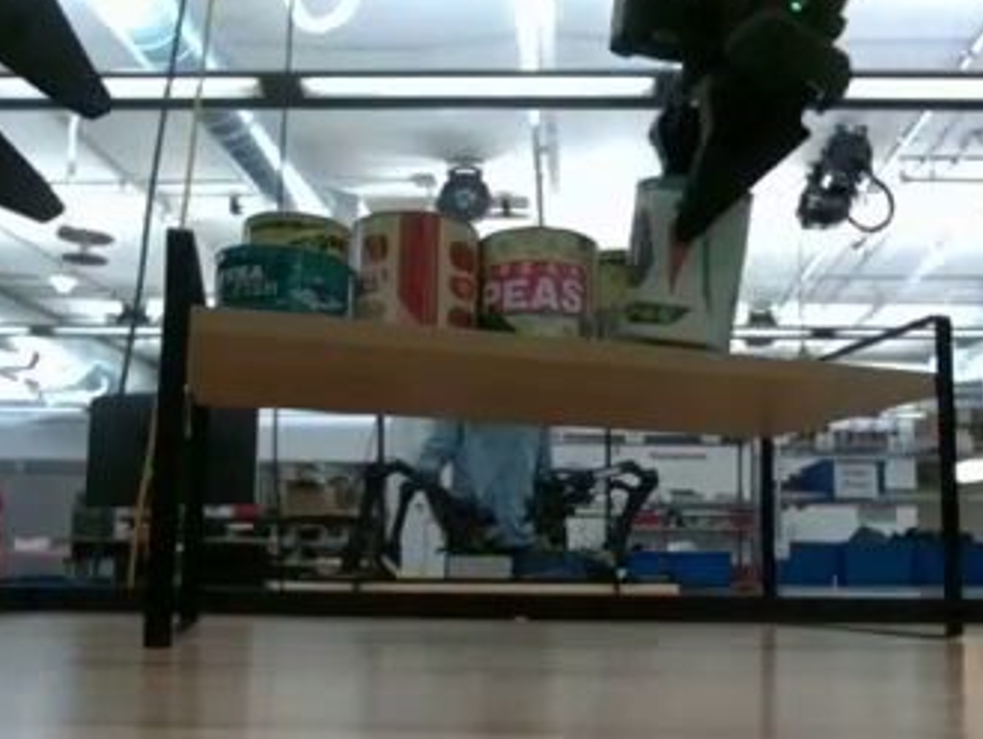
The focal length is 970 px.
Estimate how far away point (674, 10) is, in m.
0.496
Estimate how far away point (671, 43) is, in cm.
52.5
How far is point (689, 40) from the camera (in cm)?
51.7
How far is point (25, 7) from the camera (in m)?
0.298
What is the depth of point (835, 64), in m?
0.440
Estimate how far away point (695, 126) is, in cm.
56.5
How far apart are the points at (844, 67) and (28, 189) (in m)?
0.343
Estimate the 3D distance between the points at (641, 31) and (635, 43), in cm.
1.8
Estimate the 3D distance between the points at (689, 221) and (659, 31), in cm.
10.6
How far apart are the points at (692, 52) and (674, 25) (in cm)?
3.7
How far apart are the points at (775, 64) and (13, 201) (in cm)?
31.7
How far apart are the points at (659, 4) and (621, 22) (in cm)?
2.1
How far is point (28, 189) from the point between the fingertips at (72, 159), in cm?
2.9
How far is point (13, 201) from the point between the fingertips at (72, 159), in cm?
3.2
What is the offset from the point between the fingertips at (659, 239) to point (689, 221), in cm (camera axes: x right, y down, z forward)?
1.2, -0.1, -3.4
